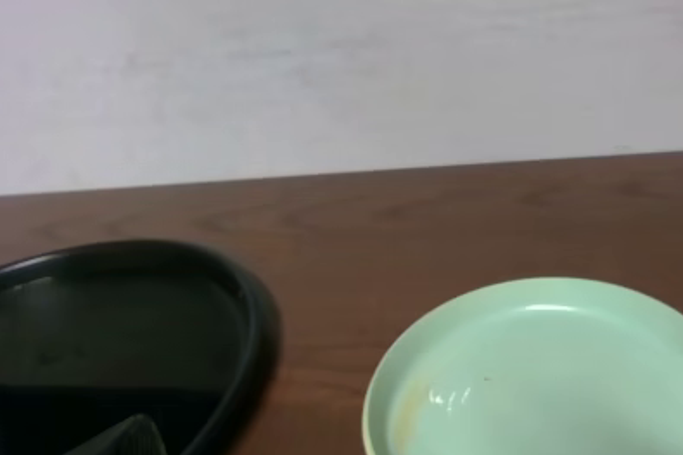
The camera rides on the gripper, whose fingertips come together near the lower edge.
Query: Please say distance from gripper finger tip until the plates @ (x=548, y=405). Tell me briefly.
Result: Around 227mm, I'd say.
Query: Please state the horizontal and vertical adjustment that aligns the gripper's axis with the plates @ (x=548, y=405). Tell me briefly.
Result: Move the gripper 67mm to the right and 134mm down.
